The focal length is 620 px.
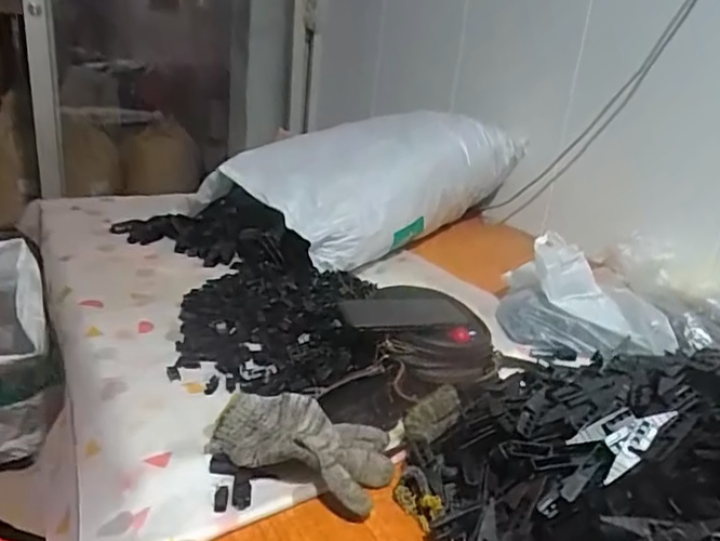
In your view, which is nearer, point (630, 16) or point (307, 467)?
point (307, 467)

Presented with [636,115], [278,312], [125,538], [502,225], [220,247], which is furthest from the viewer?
[502,225]

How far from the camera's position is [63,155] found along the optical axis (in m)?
2.259

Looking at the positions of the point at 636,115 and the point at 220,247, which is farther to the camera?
the point at 636,115

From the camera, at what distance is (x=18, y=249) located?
1.161 m

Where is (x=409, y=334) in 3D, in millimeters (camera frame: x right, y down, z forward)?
(59, 78, 748)

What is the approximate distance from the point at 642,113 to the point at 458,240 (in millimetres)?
447

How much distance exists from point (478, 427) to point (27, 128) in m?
2.213

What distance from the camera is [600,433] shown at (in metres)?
0.538

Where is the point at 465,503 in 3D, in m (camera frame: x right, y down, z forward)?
(0.094, 0.208, 0.553)

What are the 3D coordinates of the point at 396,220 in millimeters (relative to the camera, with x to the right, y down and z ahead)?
(70, -97, 1198)

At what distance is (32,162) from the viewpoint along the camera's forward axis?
7.737 feet

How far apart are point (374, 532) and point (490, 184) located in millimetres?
1016

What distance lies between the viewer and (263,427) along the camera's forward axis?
0.614 metres

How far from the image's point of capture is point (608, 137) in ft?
4.193

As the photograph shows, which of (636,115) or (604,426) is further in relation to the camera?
(636,115)

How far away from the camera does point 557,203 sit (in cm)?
139.3

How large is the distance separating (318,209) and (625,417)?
66.5 cm

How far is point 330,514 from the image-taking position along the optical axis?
56.0 centimetres

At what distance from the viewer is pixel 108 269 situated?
1.022 m

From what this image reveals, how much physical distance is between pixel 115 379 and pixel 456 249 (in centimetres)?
83.0

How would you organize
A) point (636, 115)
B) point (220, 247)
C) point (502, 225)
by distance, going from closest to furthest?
point (220, 247) < point (636, 115) < point (502, 225)

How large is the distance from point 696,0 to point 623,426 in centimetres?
88.3
